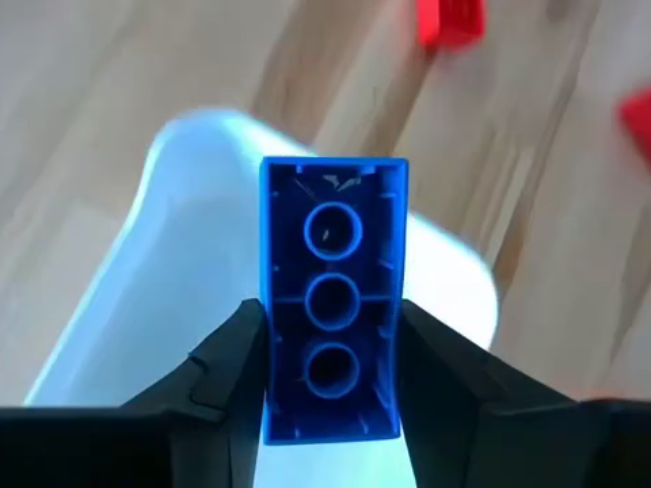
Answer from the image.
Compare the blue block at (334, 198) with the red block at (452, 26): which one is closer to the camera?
blue block
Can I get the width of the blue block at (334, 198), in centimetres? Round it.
3
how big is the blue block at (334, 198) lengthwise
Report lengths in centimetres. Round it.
6
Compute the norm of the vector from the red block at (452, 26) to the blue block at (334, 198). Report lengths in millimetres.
202
